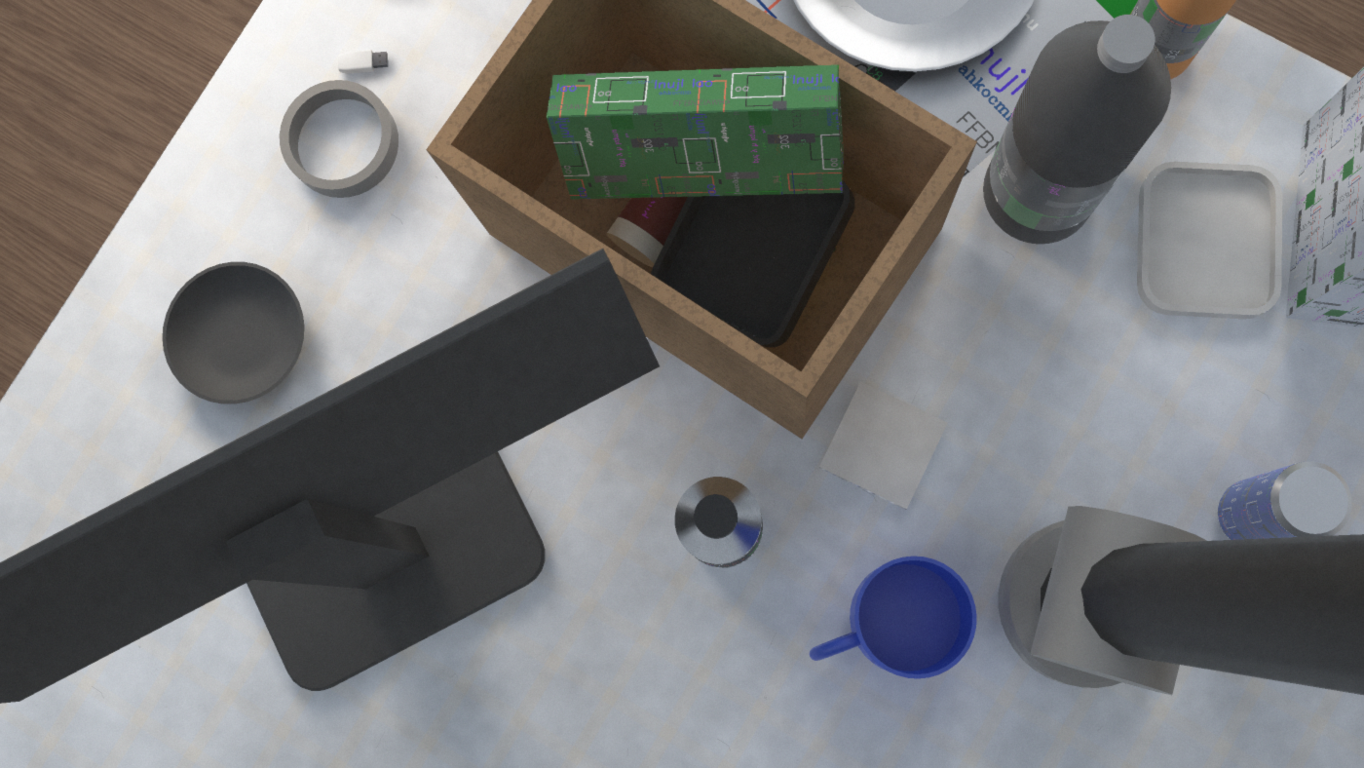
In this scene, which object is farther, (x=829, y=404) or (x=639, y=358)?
(x=829, y=404)

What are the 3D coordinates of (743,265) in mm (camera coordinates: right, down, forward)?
(47, -90, 1144)

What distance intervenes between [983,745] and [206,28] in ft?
4.920

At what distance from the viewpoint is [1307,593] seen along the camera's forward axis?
0.669 m

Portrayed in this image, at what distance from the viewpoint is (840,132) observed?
100.5 cm

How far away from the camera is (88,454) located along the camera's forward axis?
120.4 centimetres

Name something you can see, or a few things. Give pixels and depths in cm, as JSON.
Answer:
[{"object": "bottle", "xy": [1077, 128], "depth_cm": 94.1}, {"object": "bowl", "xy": [233, 332], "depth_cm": 120.8}]

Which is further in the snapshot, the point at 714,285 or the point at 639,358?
the point at 714,285

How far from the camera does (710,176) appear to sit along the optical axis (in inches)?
40.63

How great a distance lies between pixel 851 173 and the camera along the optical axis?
1157 mm

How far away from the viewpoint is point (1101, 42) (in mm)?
886

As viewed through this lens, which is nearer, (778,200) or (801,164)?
(801,164)

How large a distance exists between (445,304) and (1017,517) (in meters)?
0.478

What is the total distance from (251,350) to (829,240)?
0.471m

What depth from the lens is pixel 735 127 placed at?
98.7cm

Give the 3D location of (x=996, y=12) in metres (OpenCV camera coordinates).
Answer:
(0.250, -0.296, 1.198)

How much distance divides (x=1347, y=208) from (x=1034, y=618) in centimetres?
36.3

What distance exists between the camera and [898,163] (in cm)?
106.5
